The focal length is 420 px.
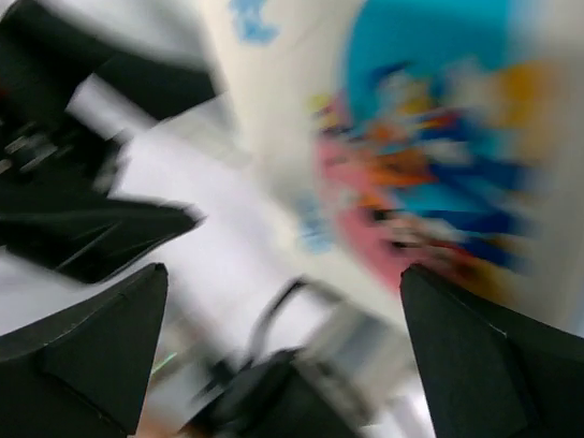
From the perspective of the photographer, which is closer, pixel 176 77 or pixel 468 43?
pixel 468 43

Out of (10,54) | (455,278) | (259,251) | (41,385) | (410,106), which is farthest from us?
(259,251)

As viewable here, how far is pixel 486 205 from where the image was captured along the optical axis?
0.11 metres

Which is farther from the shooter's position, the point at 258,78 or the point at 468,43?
the point at 258,78

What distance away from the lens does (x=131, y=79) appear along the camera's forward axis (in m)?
0.25

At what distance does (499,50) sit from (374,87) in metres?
0.03

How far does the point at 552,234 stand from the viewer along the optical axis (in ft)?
0.34

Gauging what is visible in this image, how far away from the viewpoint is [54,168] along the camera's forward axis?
0.23m

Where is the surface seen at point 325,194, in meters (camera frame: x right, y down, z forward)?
(0.012, -0.009, 0.156)

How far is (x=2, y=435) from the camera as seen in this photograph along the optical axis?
6.4 cm

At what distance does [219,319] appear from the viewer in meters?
0.69

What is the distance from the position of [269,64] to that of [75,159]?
17.5cm

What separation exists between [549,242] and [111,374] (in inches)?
4.46

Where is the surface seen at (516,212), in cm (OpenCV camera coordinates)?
(5.7, -0.2, 10.7)

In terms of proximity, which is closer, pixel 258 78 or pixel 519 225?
pixel 519 225

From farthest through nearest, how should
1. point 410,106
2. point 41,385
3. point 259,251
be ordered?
point 259,251 > point 410,106 > point 41,385

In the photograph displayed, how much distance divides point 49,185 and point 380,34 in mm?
203

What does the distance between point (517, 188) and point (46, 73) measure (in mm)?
249

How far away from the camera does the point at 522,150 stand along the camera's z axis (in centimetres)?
9.6

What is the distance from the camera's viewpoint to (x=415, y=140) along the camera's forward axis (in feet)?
0.37

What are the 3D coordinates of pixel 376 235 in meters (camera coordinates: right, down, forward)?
(0.030, 0.006, 0.151)

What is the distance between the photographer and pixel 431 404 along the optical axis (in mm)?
122
